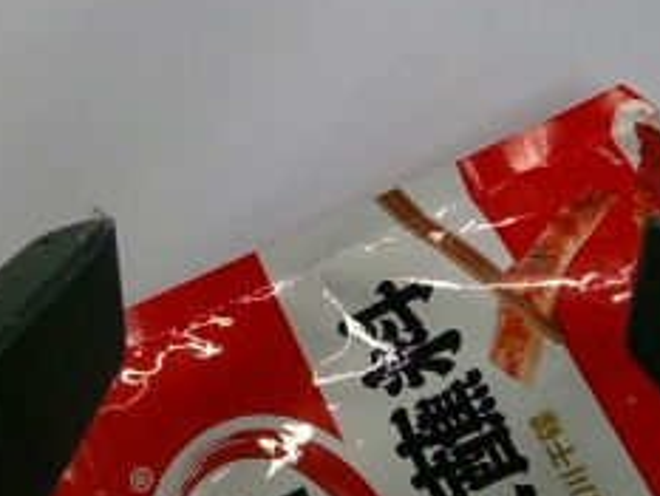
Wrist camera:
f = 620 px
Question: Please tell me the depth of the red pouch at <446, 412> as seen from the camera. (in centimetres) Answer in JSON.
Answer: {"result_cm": 15.2}

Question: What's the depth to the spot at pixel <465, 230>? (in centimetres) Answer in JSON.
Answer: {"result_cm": 15.8}

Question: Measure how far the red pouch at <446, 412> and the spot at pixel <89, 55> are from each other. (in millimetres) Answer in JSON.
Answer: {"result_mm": 151}

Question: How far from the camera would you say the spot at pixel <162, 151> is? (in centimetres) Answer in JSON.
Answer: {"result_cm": 18.1}

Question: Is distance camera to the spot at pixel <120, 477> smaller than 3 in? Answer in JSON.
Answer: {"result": false}

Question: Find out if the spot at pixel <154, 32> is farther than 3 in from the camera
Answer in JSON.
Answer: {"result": true}

